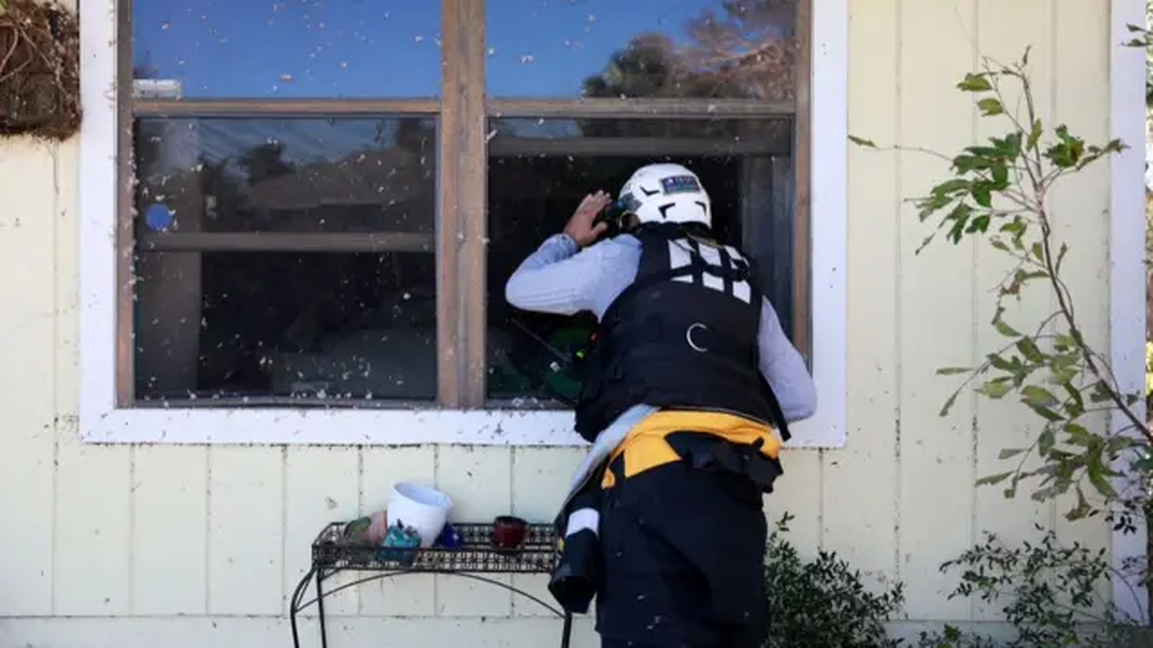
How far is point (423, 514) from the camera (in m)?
3.412
